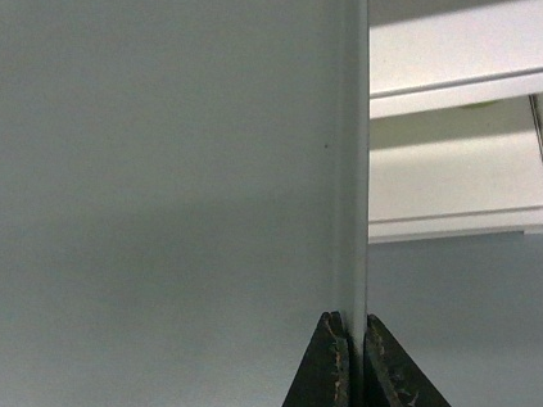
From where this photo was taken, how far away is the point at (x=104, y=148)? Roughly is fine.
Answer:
14 cm.
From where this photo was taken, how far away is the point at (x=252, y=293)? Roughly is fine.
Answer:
11 cm.
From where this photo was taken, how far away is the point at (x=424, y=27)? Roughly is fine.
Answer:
65 cm.
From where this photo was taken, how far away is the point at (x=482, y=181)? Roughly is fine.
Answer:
81 cm.
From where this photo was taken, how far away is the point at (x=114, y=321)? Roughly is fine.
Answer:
12 cm.
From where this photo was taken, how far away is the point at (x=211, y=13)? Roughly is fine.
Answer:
15 cm.
